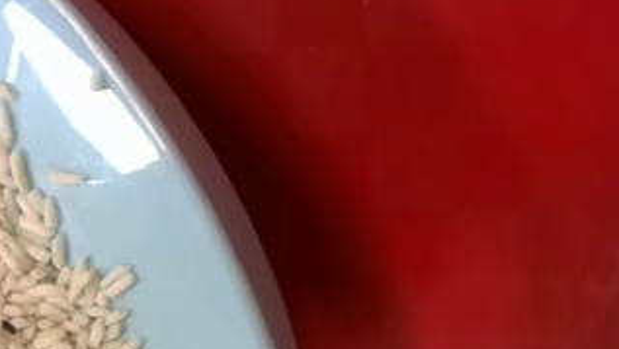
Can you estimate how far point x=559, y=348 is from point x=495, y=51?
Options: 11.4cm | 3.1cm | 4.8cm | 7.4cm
4.8cm
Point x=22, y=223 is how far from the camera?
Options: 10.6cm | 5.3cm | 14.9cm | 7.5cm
10.6cm
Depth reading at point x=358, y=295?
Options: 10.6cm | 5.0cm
10.6cm
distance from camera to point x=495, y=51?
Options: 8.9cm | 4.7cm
8.9cm
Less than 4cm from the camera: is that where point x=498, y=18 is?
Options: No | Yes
No
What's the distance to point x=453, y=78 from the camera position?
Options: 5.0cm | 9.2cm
9.2cm
